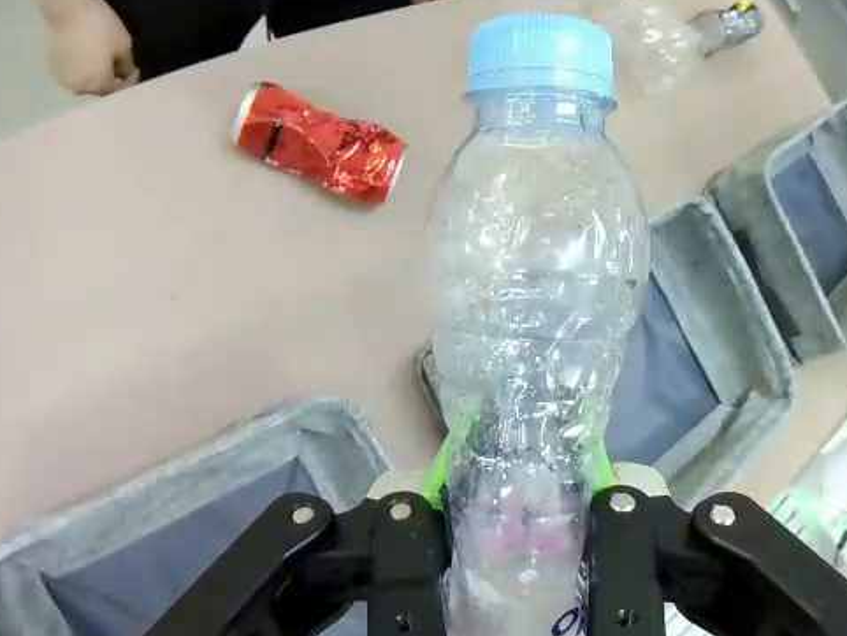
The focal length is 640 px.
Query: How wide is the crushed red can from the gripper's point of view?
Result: 5.2cm
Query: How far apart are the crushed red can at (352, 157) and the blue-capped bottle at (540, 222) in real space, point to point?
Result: 37.0cm
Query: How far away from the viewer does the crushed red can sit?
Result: 44.9cm
